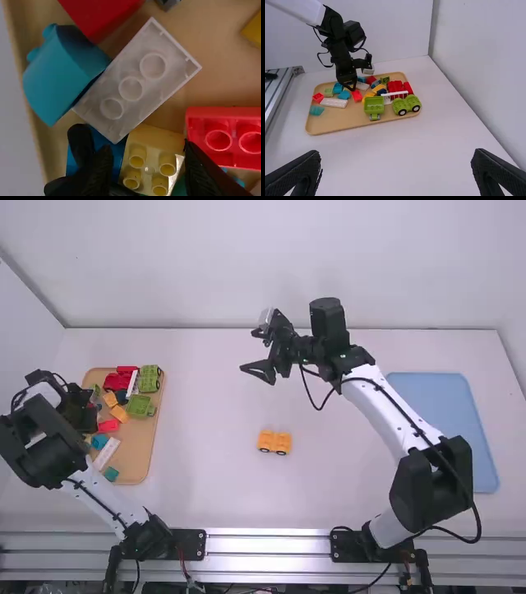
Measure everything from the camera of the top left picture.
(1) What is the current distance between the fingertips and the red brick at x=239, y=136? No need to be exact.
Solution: 2 inches.
